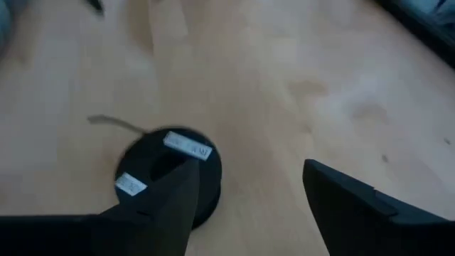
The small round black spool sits 7.7 cm from the gripper's fingertips.
